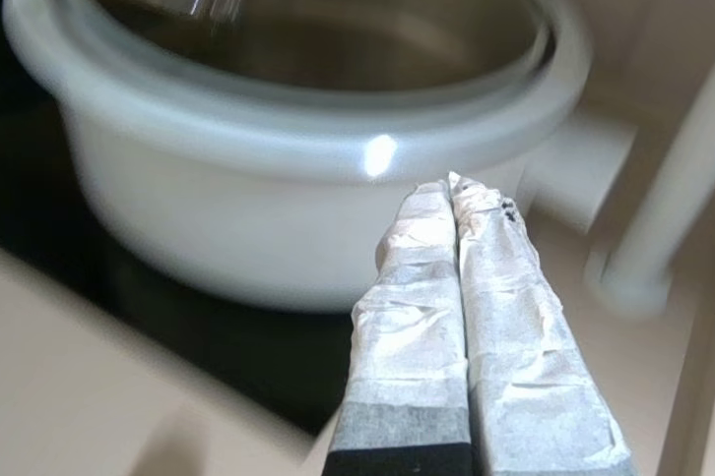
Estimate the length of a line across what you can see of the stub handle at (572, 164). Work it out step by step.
True size ≈ 4.7 cm
Edge pixels: (535, 148), (614, 183)
Apparent size = √((614 - 535)² + (183 - 148)²) = 86 px
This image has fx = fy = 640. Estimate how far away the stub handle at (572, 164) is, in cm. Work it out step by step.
Depth = focal length × true size / apparent size = 640 × 4.7 / 86 = 35.0 cm
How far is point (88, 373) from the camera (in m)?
0.314
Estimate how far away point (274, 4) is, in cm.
51.2
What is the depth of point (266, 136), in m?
0.278
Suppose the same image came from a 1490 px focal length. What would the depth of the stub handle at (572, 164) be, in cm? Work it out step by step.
Depth = focal length × true size / apparent size = 1490 × 4.7 / 86 = 81.4 cm
